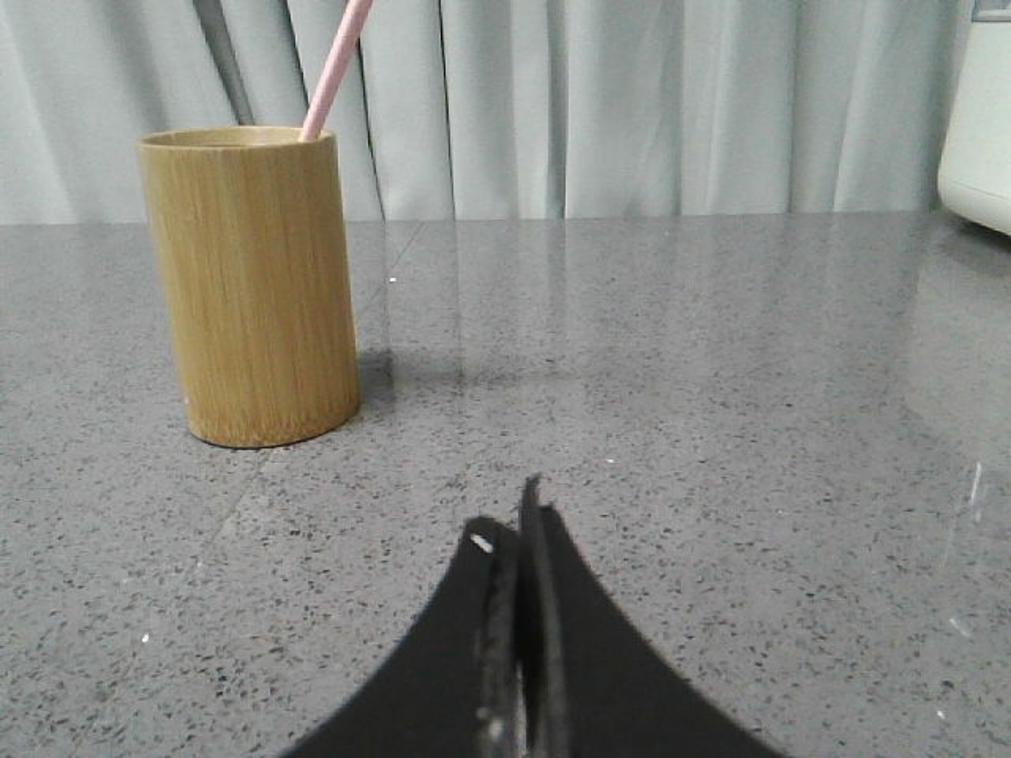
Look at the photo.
camera range to the holder (mm) ... 318
width of the holder in scene (mm) ... 76
the holder real-world length (mm) ... 151
